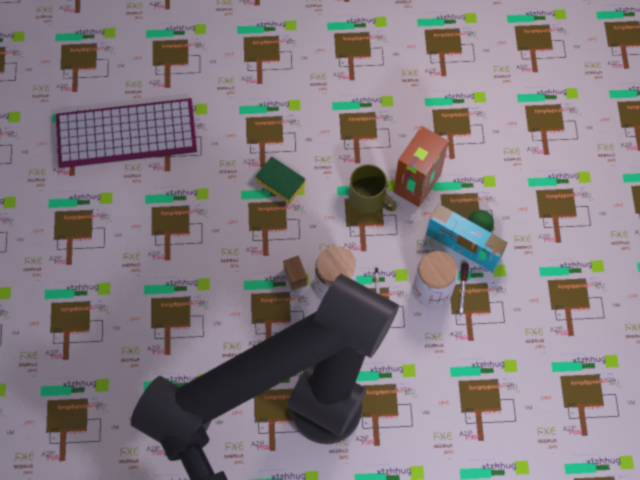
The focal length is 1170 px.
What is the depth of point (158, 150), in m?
2.538
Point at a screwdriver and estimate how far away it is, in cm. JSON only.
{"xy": [463, 279], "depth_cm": 242.7}
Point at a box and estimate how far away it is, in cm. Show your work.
Pixel: (466, 238)
Opposite edges: (430, 218), (500, 257)
Apparent size = sqrt((500 - 430)^2 + (257 - 218)^2) = 80 px
True size ≈ 16.3 cm
Depth = focal length * true size / apparent size = 1170 * 16.3 / 80 = 238.4 cm
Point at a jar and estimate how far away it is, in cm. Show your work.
Pixel: (435, 279)
Opposite edges: (416, 273), (454, 285)
Apparent size = sqrt((454 - 416)^2 + (285 - 273)^2) = 40 px
True size ≈ 7.9 cm
Depth = focal length * true size / apparent size = 1170 * 7.9 / 40 = 231.1 cm
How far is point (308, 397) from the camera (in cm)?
220.1
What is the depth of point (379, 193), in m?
2.427
